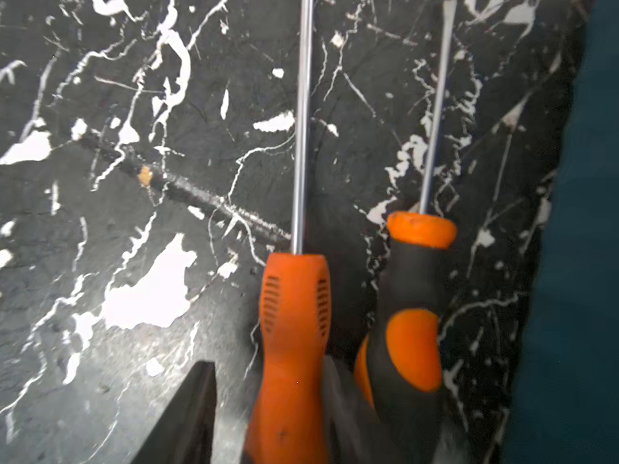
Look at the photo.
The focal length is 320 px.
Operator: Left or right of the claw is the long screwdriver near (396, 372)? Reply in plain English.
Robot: To bring the tool in line with the long screwdriver near (396, 372), nudge it right.
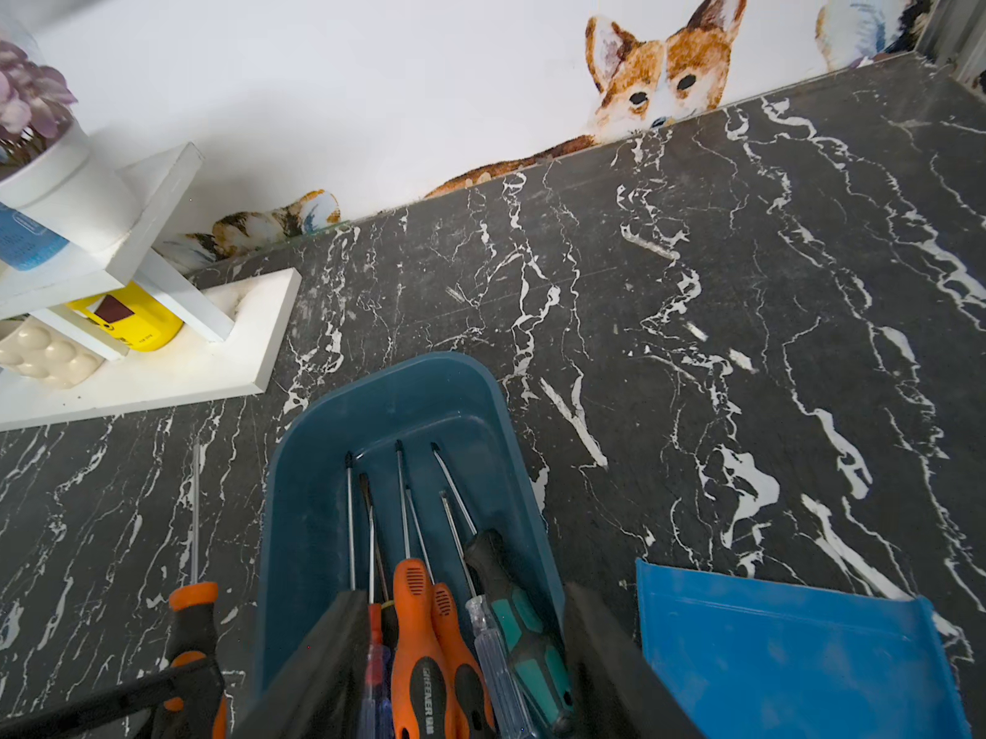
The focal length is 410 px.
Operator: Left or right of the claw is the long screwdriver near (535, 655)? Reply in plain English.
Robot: To bring the tool in line with the long screwdriver near (535, 655), nudge it right.
